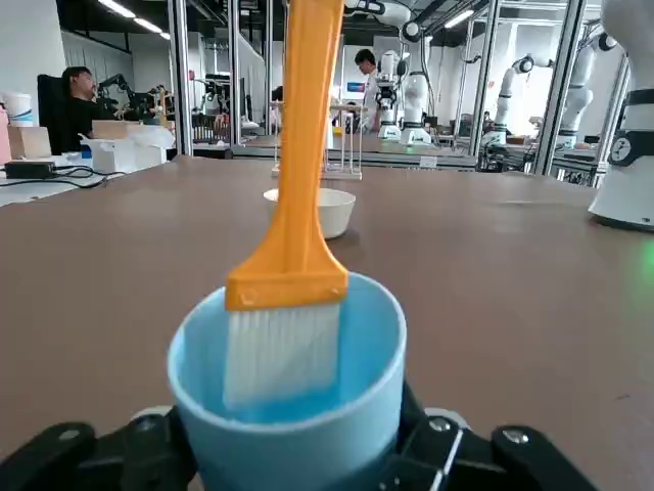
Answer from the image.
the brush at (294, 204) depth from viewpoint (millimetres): 109
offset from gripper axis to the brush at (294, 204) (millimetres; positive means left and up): [+0, +69]
